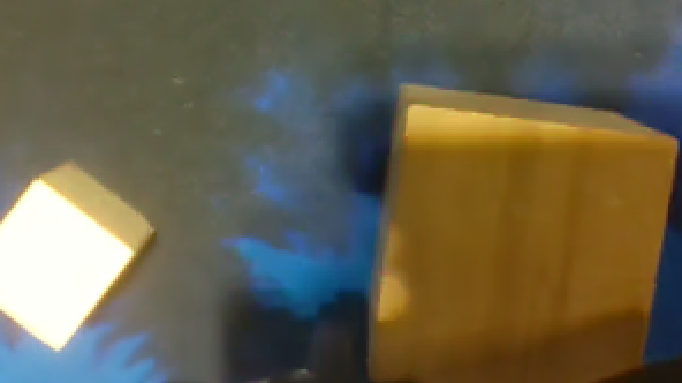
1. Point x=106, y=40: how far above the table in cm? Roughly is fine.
Relative to the table, the height of point x=106, y=40 is 0 cm.
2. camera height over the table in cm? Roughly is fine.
The lens's height over the table is 27 cm.
